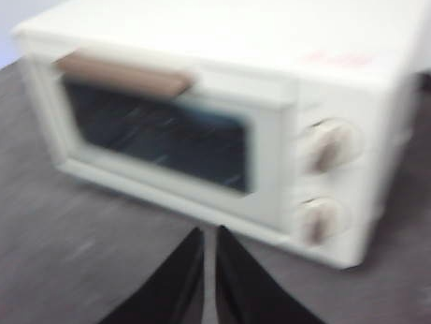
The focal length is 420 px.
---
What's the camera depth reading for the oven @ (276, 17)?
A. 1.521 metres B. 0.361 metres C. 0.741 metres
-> B
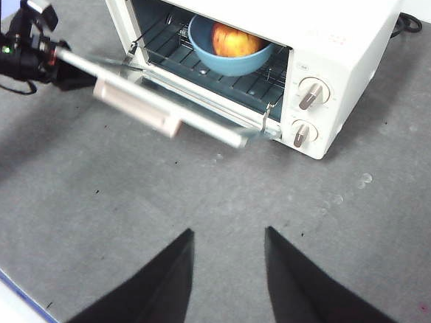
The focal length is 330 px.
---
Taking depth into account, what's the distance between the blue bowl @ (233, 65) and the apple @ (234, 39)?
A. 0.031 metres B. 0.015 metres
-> A
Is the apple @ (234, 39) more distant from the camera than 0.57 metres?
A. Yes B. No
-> B
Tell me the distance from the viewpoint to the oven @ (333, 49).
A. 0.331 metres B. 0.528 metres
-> A
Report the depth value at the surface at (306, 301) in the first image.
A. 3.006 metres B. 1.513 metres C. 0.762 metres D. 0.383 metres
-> D
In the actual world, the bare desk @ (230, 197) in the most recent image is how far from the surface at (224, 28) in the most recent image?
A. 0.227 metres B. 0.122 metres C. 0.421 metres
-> A
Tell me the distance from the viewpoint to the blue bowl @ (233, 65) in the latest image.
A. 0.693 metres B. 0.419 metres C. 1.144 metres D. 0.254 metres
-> B
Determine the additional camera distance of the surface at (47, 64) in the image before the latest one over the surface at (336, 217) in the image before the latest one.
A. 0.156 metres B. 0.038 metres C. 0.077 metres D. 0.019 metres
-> C
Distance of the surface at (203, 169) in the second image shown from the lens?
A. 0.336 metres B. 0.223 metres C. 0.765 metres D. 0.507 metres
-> D
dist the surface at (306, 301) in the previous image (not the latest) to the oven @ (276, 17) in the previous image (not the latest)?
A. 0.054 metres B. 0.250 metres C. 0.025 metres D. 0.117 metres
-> B
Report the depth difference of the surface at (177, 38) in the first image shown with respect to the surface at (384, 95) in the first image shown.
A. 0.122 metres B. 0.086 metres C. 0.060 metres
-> B
